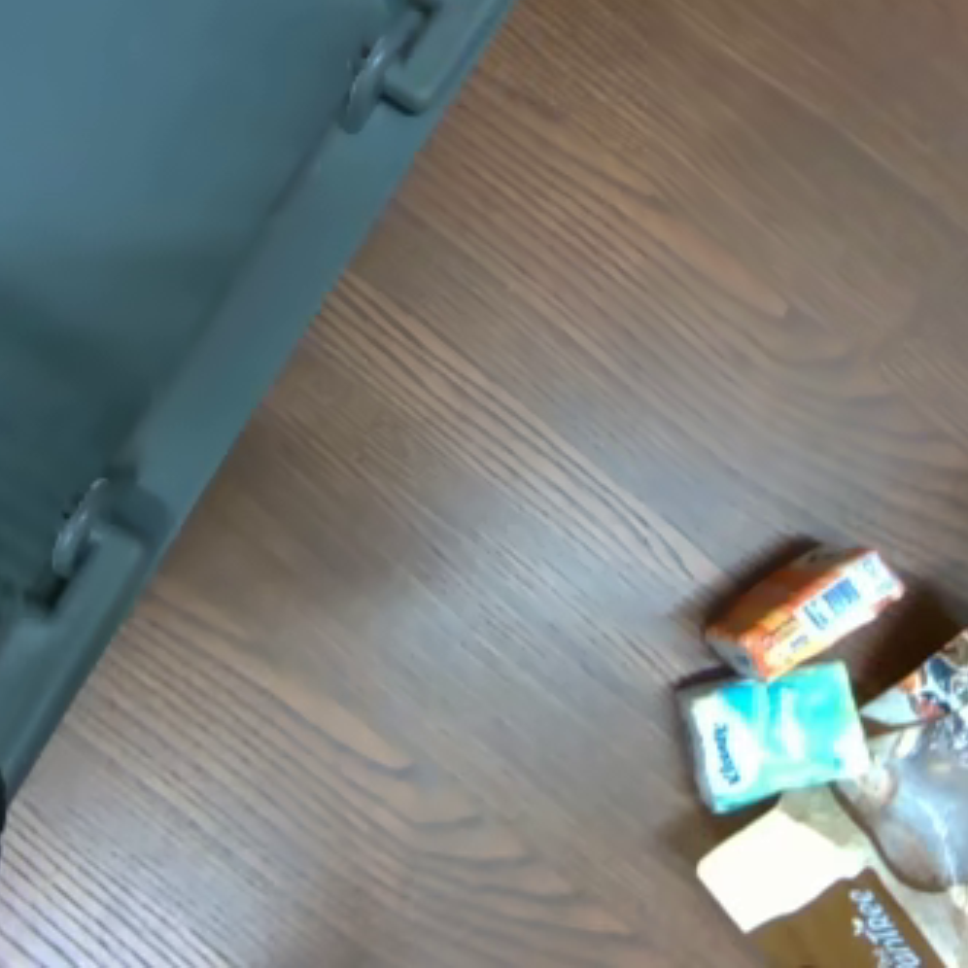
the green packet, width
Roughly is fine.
48 mm, roughly.
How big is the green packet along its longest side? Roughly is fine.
Looks like 75 mm.
